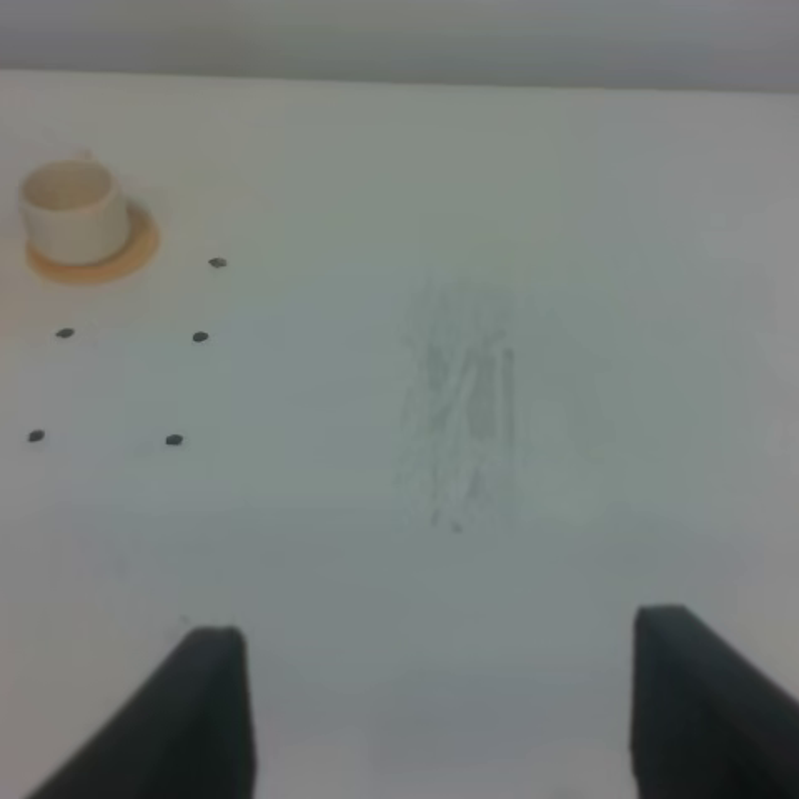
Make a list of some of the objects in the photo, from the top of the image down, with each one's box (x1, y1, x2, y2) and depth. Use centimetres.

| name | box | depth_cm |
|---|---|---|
| beige cup | [18, 156, 130, 266] | 52.6 |
| round wooden coaster | [27, 205, 160, 285] | 56.9 |

